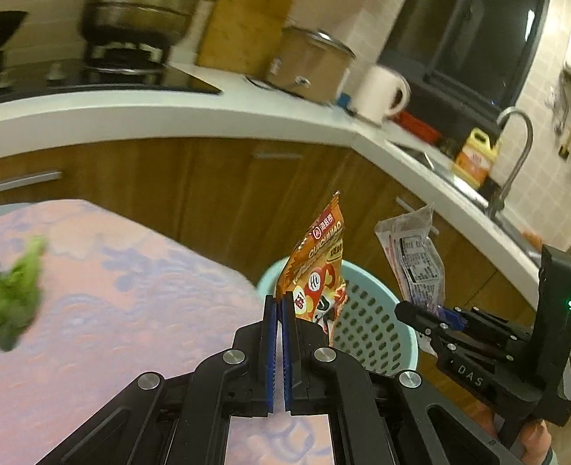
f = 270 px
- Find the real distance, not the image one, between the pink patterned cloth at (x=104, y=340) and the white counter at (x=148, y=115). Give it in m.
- 0.291 meters
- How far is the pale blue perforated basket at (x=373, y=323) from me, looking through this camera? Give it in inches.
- 18.4 inches
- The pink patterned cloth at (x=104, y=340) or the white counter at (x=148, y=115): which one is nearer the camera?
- the pink patterned cloth
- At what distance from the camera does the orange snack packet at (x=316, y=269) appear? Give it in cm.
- 14.9 centimeters
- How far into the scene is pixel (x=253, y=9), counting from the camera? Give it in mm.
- 742 millimeters
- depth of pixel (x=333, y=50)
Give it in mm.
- 710 millimeters
